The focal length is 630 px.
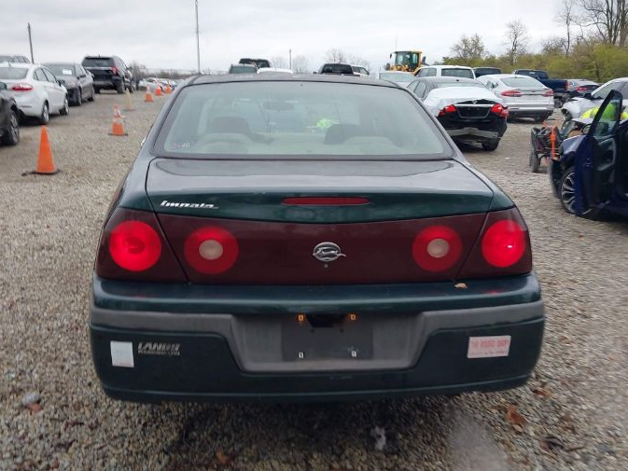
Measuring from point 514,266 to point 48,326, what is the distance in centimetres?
282

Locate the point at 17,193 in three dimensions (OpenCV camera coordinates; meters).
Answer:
(-3.76, -0.53, 7.87)

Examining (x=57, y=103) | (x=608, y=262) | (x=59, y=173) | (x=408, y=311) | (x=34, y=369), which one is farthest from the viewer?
(x=57, y=103)

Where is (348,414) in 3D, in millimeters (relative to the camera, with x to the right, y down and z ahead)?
(162, 844, 2975)

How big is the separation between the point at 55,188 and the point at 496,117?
8.33m

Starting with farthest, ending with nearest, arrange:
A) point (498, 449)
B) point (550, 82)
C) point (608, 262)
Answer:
point (550, 82) → point (608, 262) → point (498, 449)

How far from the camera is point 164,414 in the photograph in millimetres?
2918

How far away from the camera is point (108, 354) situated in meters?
2.25

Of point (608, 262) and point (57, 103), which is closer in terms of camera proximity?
point (608, 262)

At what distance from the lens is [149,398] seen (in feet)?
7.56

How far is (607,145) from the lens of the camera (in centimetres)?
637

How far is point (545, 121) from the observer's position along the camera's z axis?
19.2m

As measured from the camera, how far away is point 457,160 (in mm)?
2974

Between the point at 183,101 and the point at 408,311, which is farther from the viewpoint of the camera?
the point at 183,101

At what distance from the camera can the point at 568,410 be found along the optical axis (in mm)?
3044

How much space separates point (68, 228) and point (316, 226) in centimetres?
456

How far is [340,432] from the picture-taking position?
284 cm

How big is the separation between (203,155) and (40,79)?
14941mm

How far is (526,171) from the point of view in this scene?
35.3ft

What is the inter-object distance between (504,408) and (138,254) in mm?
1903

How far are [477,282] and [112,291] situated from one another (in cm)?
136

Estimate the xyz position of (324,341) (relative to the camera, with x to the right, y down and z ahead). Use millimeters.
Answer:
(37, 386, 2283)

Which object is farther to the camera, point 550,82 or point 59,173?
point 550,82
